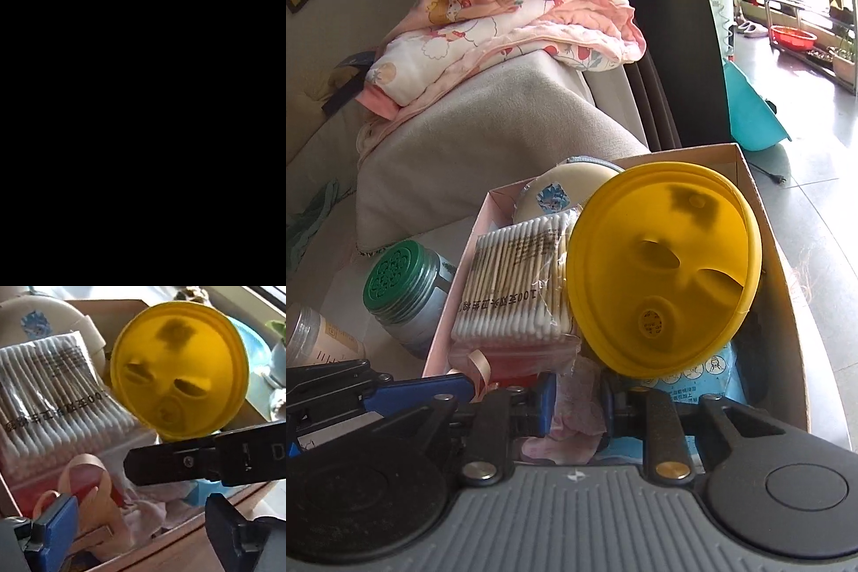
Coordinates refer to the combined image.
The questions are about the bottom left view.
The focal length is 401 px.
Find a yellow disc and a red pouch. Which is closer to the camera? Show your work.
Yellow disc: pixel (179, 368), depth ≈ 28.6 cm
Red pouch: pixel (86, 480), depth ≈ 18.0 cm
Compare the depths: 18.0 < 28.6
Answer: red pouch
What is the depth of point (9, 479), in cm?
17.9
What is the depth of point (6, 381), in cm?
20.5
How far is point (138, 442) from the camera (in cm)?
21.6
